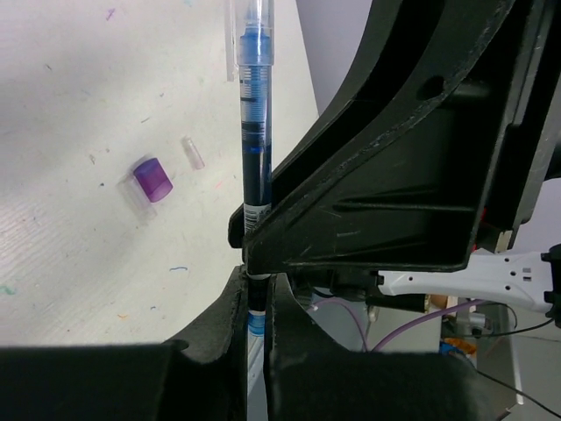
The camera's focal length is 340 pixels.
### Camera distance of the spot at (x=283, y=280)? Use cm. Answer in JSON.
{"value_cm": 12.2}

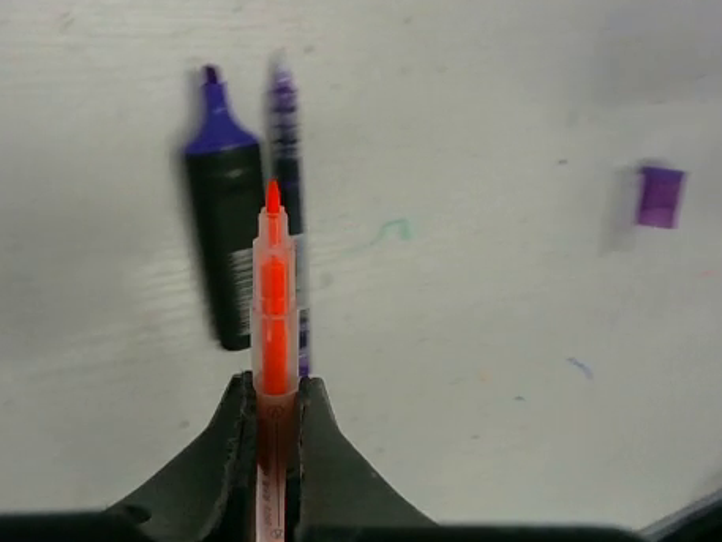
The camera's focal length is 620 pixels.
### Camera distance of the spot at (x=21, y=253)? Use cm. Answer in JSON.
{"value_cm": 19.2}

